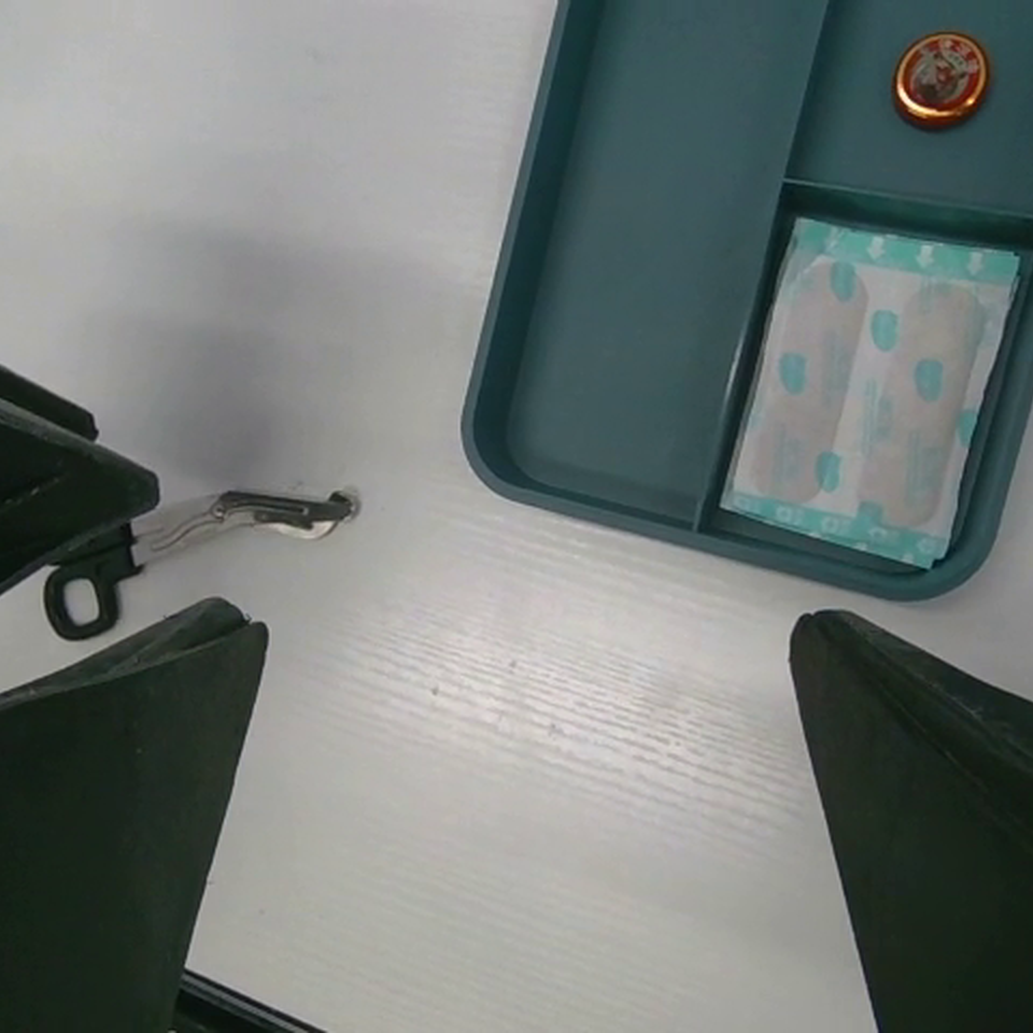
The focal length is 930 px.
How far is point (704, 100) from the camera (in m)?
0.291
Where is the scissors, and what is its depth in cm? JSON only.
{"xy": [214, 506], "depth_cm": 34.7}
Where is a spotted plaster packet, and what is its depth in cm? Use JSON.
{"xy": [892, 302], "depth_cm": 26.8}
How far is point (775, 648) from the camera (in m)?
0.286
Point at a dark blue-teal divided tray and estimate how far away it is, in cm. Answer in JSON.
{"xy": [719, 128], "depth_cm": 29.0}
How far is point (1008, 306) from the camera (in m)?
0.258
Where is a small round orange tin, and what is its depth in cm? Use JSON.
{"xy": [943, 74], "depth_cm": 26.2}
